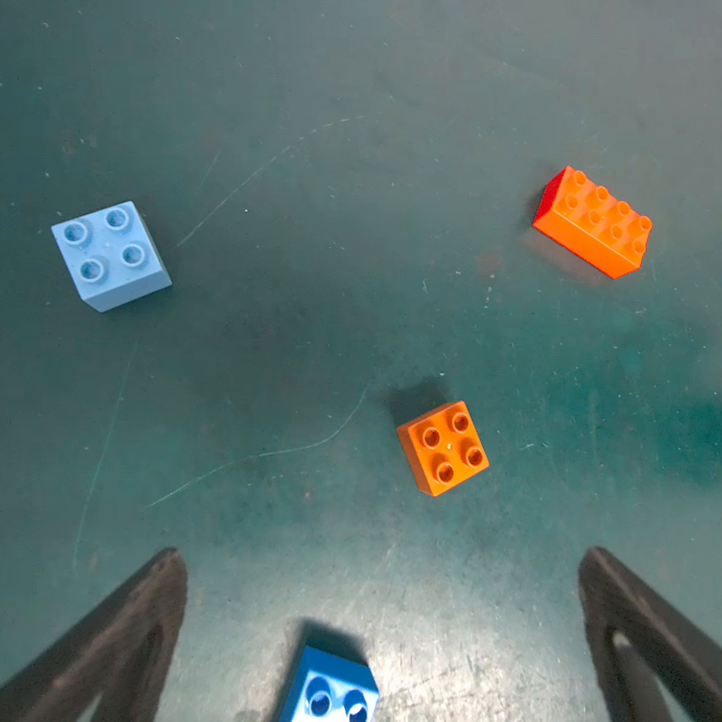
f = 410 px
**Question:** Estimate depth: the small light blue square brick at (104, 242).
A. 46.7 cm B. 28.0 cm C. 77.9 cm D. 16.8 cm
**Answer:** D. 16.8 cm

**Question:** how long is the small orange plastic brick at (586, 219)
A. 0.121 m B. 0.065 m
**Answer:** B. 0.065 m

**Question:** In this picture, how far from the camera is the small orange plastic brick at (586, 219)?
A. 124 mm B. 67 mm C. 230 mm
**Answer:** C. 230 mm

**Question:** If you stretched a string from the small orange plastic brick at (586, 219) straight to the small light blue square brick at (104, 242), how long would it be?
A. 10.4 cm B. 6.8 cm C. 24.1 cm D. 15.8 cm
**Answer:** C. 24.1 cm

